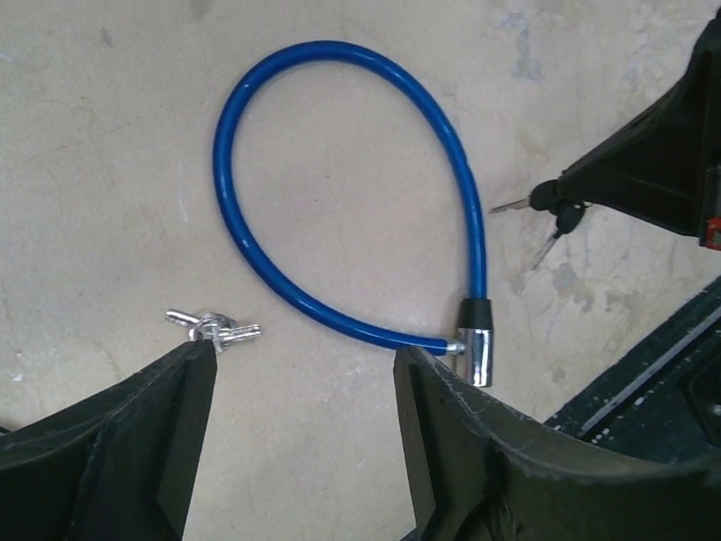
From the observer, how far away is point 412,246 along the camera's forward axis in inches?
13.51

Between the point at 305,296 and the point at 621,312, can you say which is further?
the point at 621,312

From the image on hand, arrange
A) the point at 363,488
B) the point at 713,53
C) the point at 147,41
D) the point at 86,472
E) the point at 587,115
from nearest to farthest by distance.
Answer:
the point at 86,472, the point at 713,53, the point at 147,41, the point at 363,488, the point at 587,115

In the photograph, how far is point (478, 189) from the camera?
14.42 inches

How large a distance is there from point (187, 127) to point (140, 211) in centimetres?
5.8

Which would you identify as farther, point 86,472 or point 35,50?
point 35,50

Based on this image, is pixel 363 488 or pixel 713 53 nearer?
pixel 713 53

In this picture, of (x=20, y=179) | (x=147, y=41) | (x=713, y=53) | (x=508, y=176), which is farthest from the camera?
(x=508, y=176)

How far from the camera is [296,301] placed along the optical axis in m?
0.298

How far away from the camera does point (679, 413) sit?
434 millimetres

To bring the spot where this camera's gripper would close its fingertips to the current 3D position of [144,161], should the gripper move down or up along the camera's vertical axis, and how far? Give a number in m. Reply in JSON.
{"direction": "up", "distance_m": 0.089}

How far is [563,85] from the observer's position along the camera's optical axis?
1.320 feet

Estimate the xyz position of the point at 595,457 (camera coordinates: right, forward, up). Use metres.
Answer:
(0.032, 0.069, -0.026)

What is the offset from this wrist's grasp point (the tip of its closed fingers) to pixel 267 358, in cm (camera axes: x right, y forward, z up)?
(-4.1, 15.3, -3.0)

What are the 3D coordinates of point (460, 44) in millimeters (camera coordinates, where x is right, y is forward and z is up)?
(73, 365, 167)

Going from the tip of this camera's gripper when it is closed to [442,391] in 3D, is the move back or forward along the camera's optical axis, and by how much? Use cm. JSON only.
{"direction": "back", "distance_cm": 4.6}

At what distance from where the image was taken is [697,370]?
17.39 inches

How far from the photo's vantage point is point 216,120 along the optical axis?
0.293m

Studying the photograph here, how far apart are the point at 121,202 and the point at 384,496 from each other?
9.96 inches

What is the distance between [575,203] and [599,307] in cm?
12.9

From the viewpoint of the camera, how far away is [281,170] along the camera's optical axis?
308 millimetres

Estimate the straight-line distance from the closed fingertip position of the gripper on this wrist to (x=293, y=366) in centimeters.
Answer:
16.5

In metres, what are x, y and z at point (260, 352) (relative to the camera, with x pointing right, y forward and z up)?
(-0.062, 0.299, -0.051)

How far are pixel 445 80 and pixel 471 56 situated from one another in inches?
1.23

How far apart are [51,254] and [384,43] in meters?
0.254

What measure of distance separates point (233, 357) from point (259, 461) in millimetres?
67

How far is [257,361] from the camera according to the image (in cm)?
29.8
